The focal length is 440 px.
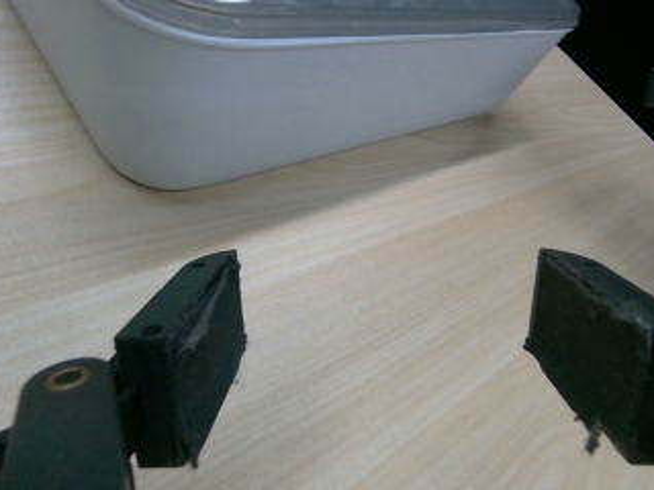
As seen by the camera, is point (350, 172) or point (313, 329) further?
point (350, 172)

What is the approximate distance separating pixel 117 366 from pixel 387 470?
125 mm

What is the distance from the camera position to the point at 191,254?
7.12 inches

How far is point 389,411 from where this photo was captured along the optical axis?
0.573 feet

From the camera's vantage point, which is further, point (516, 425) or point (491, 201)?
point (491, 201)

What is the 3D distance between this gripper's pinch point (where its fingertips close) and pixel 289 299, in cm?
8.3

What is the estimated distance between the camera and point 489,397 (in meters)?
0.199

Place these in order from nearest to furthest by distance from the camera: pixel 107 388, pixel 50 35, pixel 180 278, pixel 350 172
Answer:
pixel 107 388 < pixel 180 278 < pixel 50 35 < pixel 350 172

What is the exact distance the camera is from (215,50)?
13.2 centimetres

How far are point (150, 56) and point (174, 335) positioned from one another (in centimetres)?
10.0

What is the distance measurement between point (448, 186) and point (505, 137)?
4.39 inches

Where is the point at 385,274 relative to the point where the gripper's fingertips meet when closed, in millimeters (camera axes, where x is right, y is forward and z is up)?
(12, 105, -8)

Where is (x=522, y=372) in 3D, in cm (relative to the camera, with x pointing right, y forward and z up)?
(9.8, 21.6, -6.4)

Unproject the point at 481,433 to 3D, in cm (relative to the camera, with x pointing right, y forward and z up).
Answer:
(6.6, 18.5, -8.1)

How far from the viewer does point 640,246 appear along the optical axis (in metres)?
0.333

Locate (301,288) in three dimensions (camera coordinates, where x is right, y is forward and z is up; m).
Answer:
(-0.011, 0.192, -0.019)

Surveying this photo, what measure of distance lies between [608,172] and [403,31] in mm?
312

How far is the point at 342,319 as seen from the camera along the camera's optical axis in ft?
0.627

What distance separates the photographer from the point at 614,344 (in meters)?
0.070

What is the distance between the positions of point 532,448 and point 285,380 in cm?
11.7

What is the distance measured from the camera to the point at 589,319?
2.99 inches

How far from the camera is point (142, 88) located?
0.145 m

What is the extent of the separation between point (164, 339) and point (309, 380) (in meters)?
0.112

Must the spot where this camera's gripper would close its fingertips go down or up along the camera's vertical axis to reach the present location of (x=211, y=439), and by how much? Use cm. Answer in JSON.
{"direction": "down", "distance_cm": 5.6}

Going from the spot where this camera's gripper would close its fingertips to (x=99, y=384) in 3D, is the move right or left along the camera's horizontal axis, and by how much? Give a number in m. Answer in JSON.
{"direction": "left", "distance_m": 0.049}

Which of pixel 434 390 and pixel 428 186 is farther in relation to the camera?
pixel 428 186

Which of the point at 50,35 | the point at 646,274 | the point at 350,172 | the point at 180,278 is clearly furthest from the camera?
the point at 646,274
